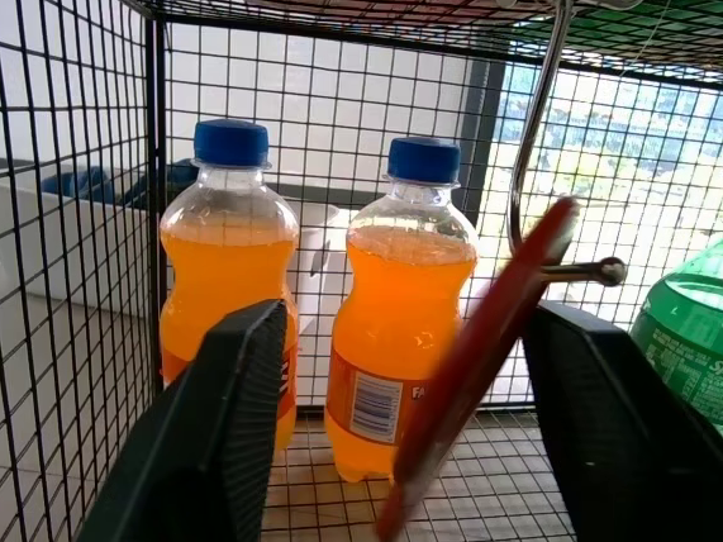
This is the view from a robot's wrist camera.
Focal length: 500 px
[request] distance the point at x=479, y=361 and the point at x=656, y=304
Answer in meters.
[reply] 0.184
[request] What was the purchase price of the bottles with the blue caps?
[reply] The price of the bottles cannot be determined from the photo.
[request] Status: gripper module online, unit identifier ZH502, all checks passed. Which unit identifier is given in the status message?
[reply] The identifier is ZH502.
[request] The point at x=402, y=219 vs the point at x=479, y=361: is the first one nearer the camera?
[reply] No
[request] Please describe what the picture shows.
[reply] The picture shows two blue-capped bottles of orange drink standing in a black wire-mesh enclosure, with a green bottle partly visible at the right, a blurred red object in front, and dark gripper fingers in the foreground.
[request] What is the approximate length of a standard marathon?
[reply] A standard marathon is approximately 42.2 kilometres long.
